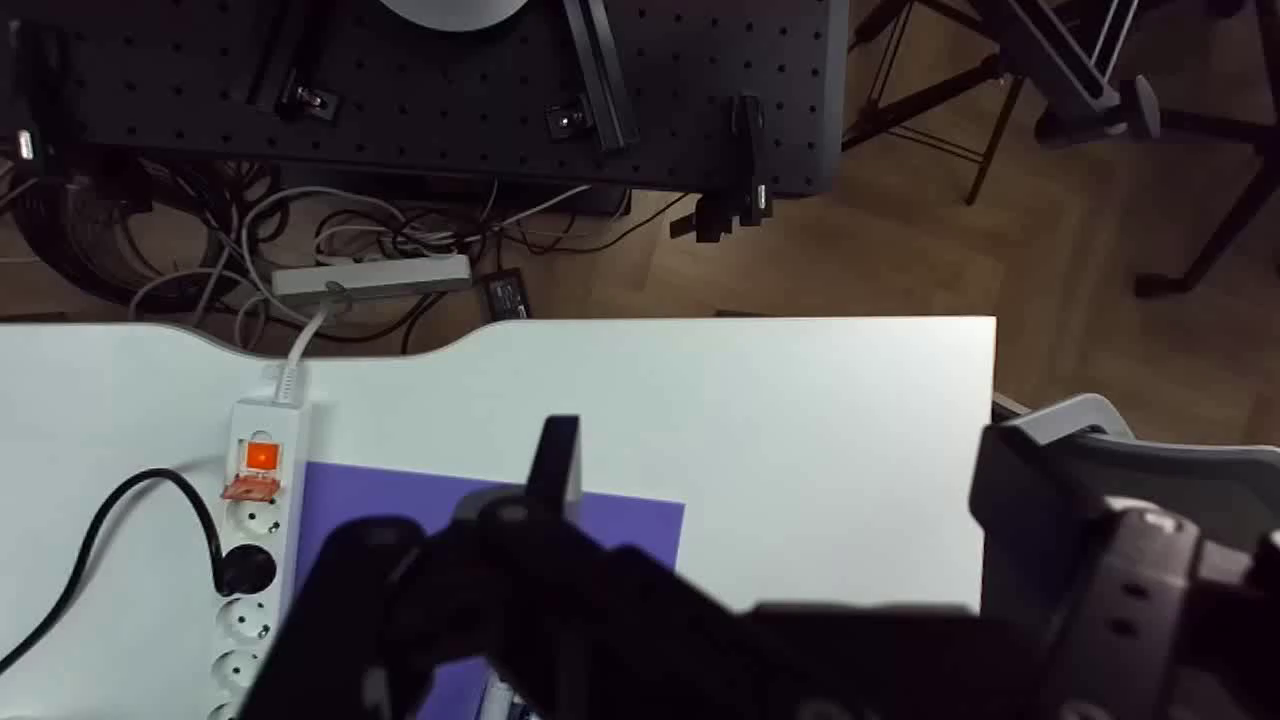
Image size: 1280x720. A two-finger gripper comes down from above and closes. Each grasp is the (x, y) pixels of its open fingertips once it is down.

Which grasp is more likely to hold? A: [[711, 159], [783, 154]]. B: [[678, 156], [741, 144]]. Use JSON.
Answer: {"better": "A", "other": "finger_hits_object"}

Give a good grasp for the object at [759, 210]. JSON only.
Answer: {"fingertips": [[715, 168], [777, 155]]}

